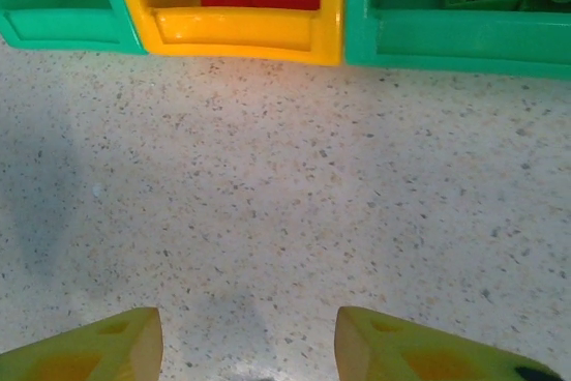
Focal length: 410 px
To get to the green bin at pixel 447,33, must the yellow bin at pixel 224,28 move right or left in the picture?
Right

Moving 5.9 cm along the pointing direction, do the gripper's fingertips overshoot the green bin at pixel 447,33?
Nope

